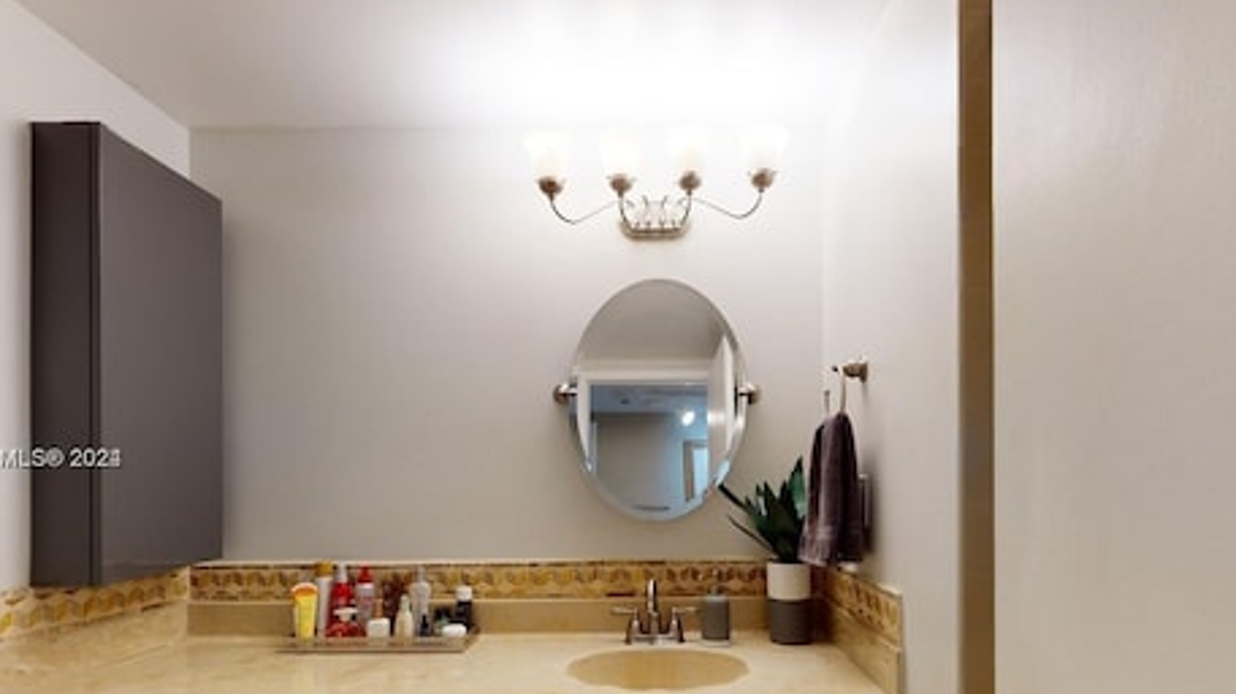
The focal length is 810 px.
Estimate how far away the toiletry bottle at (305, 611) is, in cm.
205.5
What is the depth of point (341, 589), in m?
2.105
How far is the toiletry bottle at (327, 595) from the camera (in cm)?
209.4
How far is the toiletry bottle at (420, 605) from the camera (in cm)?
208.2
